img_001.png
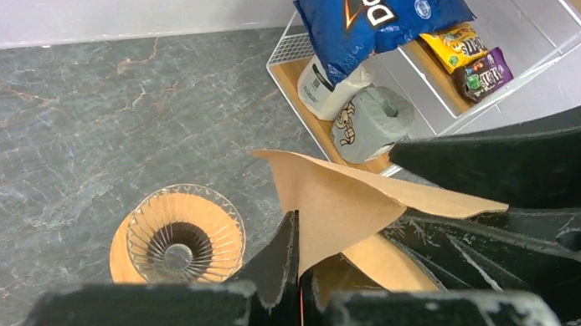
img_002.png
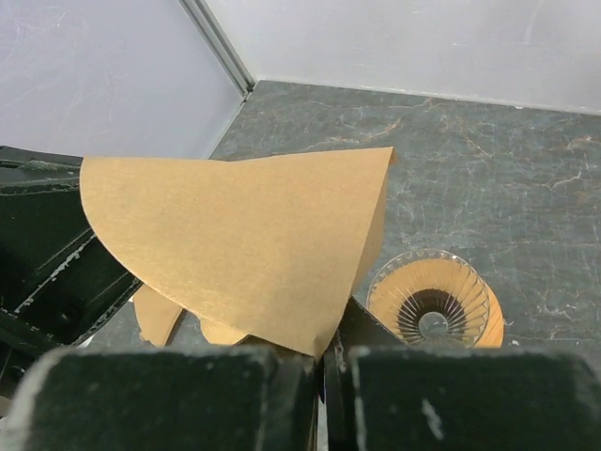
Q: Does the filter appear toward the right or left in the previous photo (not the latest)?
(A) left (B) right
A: (A) left
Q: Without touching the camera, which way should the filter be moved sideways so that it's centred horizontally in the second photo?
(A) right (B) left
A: (B) left
